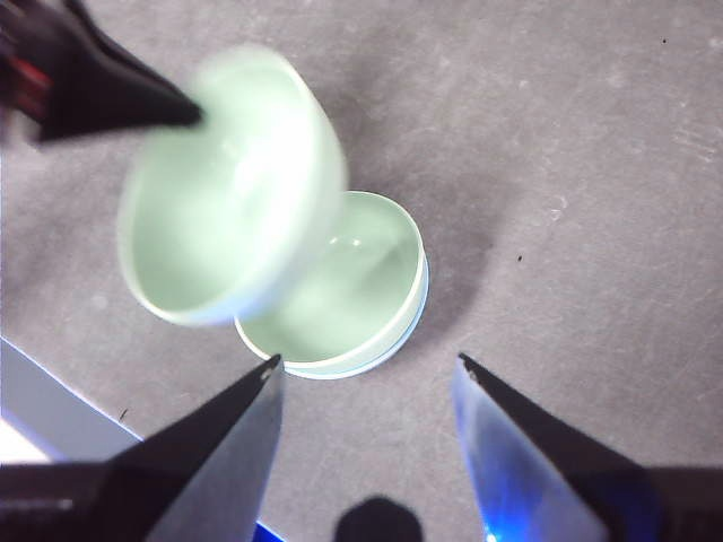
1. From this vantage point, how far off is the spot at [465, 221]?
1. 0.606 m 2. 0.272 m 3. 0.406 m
3.
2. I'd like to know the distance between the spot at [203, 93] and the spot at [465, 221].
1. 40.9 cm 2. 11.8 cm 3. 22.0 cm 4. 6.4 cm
3.
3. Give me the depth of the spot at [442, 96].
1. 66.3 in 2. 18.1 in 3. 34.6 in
2.
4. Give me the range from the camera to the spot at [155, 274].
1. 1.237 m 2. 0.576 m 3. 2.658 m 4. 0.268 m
4.
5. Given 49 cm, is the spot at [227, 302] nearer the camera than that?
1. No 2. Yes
2.
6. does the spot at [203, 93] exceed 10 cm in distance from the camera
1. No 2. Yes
2.
